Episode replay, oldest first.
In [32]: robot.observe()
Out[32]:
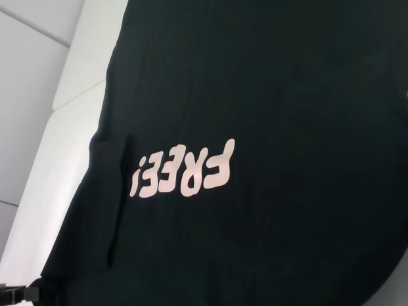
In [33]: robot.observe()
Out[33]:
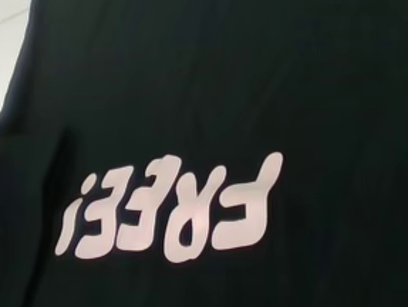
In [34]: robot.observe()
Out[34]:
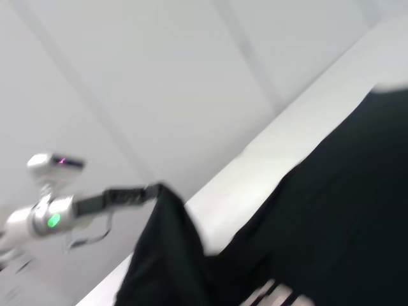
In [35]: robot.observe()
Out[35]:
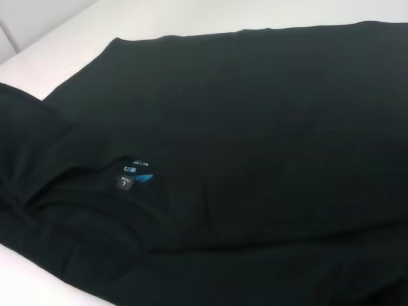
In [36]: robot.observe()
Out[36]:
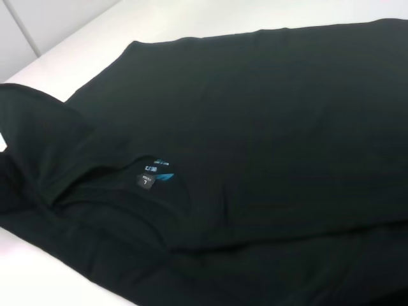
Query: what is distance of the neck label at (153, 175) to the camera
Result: around 379 mm
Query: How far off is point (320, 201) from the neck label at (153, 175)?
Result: around 164 mm
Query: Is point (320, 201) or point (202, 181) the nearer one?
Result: point (320, 201)
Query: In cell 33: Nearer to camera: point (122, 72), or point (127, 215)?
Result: point (127, 215)
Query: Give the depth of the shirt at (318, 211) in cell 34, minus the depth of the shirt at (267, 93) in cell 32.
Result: 206 mm
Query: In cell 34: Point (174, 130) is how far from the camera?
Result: around 1005 mm
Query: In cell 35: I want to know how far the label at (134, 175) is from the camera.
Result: around 373 mm
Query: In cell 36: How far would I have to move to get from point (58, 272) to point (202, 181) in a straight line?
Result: around 141 mm
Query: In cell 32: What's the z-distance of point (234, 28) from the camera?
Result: around 428 mm
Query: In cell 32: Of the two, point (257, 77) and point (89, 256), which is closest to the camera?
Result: point (257, 77)
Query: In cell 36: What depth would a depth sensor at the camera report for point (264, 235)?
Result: around 279 mm
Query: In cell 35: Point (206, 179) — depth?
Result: around 338 mm
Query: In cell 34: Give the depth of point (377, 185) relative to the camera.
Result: around 525 mm
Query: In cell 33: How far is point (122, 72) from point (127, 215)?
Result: around 112 mm
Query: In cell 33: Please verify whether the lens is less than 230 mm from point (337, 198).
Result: no
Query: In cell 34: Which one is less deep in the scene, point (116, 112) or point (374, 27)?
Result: point (116, 112)
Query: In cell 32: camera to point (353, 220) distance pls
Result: around 247 mm
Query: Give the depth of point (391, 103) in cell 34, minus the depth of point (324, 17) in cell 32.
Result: 358 mm
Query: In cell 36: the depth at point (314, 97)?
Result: around 397 mm
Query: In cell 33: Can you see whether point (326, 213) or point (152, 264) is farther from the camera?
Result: point (152, 264)
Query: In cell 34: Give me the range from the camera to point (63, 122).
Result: around 932 mm
